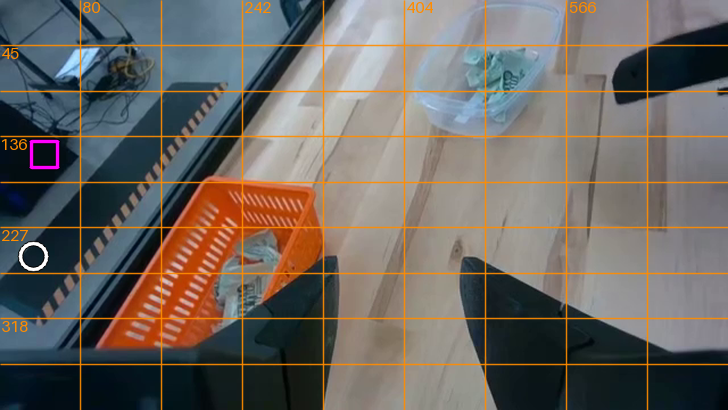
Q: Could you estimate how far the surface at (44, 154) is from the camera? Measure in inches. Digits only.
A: 79.7
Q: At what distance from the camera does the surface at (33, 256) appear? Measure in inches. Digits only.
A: 69.1
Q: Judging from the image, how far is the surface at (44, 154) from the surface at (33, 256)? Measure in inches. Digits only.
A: 24.6
